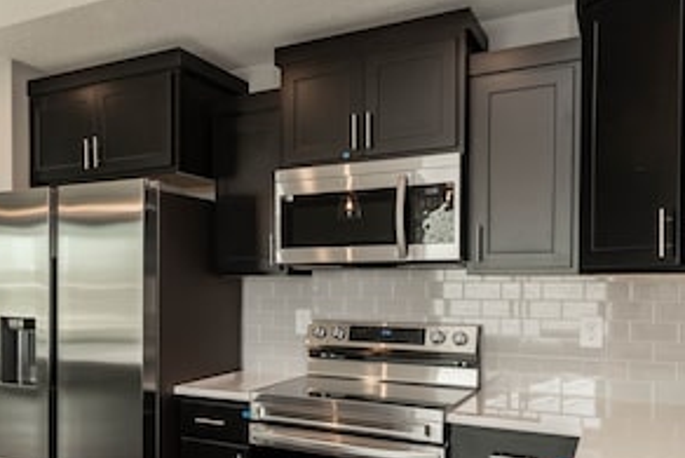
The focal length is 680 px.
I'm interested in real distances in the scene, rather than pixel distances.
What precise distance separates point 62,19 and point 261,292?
1555 mm

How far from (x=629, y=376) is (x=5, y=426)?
267 cm

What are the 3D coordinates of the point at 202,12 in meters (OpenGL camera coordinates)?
(-0.58, 0.87, -2.80)

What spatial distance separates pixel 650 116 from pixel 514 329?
1.03 metres

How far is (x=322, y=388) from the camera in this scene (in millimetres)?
2891

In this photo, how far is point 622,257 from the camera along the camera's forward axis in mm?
2395

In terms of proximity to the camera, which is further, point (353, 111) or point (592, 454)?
point (353, 111)

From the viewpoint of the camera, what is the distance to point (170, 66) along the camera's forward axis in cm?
307

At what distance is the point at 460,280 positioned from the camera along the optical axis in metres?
3.10

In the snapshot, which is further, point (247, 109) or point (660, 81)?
point (247, 109)

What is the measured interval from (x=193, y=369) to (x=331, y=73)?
1.42 m

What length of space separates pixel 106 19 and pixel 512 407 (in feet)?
7.27

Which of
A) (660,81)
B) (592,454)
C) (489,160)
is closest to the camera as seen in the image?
(592,454)

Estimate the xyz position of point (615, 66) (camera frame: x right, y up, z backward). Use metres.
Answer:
(0.83, 0.50, -2.48)

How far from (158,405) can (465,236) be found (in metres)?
1.41

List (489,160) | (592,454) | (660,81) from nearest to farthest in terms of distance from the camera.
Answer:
(592,454) < (660,81) < (489,160)

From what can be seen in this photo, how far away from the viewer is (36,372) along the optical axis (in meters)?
2.86

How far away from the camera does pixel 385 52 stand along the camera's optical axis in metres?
2.91

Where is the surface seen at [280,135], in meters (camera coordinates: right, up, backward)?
(-0.30, 0.41, -3.09)

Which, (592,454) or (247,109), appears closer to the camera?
(592,454)

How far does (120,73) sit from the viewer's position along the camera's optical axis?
3152mm

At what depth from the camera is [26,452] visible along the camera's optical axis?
2.85 metres

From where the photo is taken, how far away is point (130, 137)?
3.09 m
